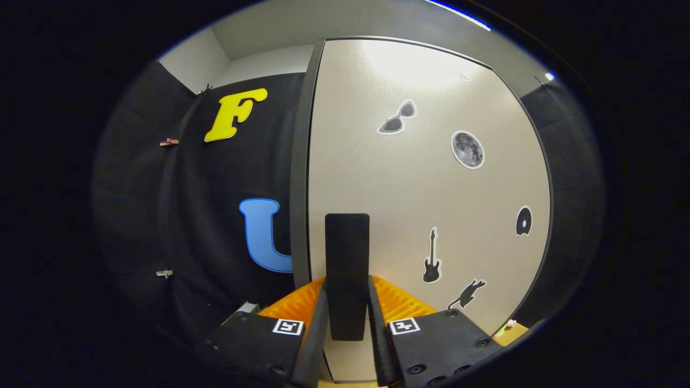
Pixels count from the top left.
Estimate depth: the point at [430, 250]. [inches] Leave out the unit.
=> 5.5
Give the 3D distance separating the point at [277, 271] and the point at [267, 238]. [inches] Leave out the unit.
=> 5.8
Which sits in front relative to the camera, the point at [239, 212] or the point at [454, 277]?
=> point at [454, 277]
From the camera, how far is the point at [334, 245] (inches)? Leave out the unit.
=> 4.3
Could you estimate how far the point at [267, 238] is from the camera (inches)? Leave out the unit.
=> 22.0
